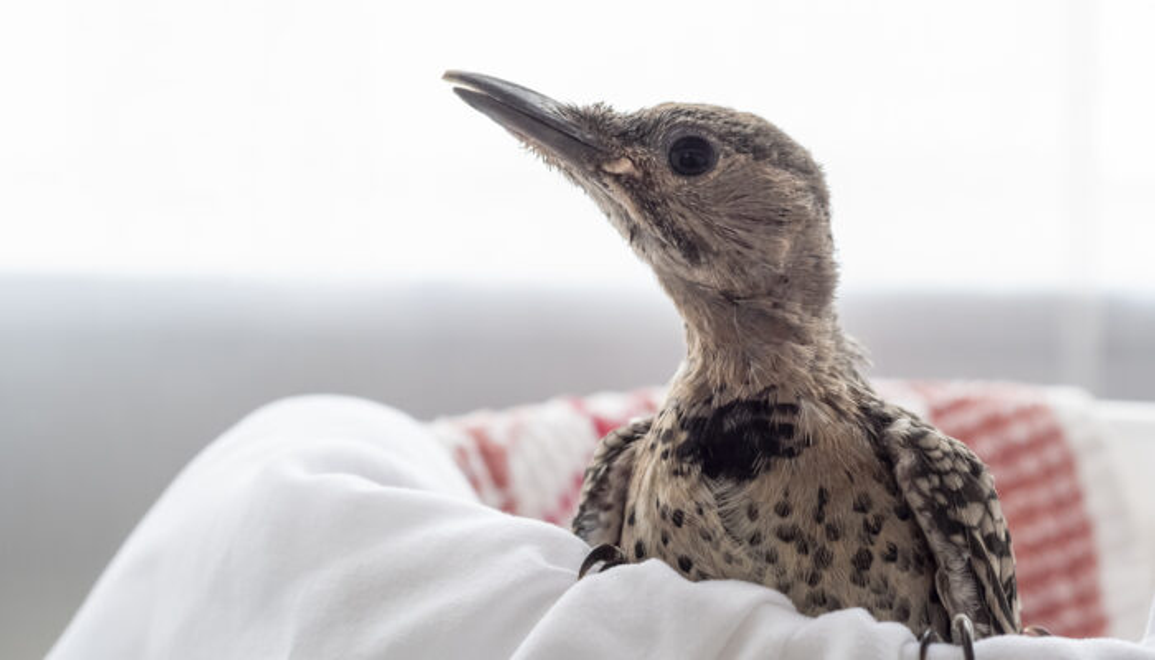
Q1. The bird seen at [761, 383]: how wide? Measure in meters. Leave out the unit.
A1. 0.069

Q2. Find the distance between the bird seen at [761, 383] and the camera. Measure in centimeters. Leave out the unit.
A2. 34.5

